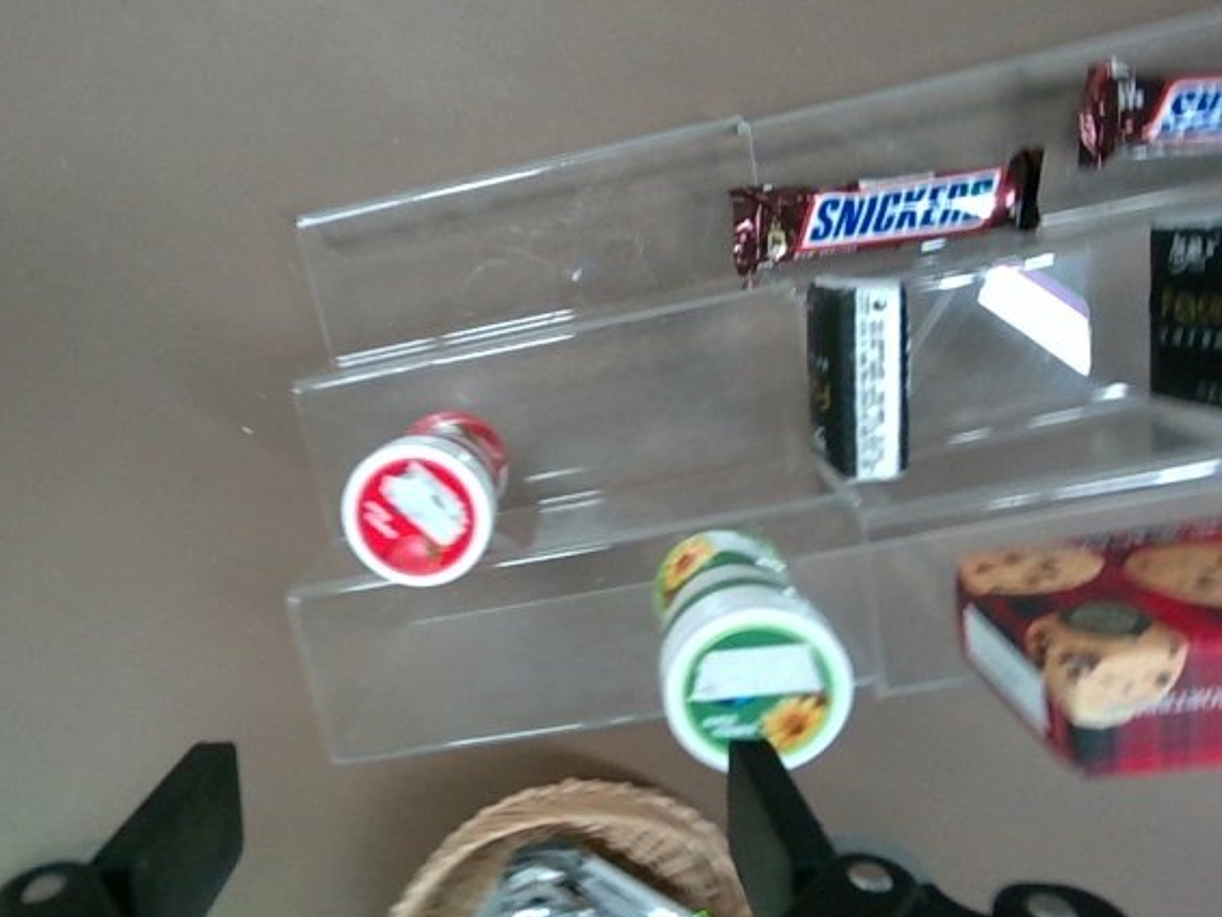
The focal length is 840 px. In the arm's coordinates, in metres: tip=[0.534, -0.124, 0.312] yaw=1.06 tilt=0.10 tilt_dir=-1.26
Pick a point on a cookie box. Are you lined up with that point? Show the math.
Cookie box: at (1095, 632)
Going straight down, the gripper lands at: (563, 443)
Error right in the image ≈ 0.170 m
Error up in the image ≈ -0.019 m
Image right, in the arm's axes = (cos(yaw), sin(yaw)) = (cos(1.06), sin(1.06)) = (0.489, 0.872)
Image up, in the arm's axes = (-sin(yaw), cos(yaw)) = (-0.872, 0.489)
Move = error right * image right + error up * image up = 0.170 * (0.489, 0.872) + (-0.019) * (-0.872, 0.489) = (0.100, 0.139) m
New position = tip + move = (0.534, -0.124) + (0.100, 0.139) = (0.634, 0.015) m
Distance to move = sqrt(0.100^2 + 0.139^2) = 0.171 m
Lined up (within 0.02 m)? 0.171 >= 0.02, so no
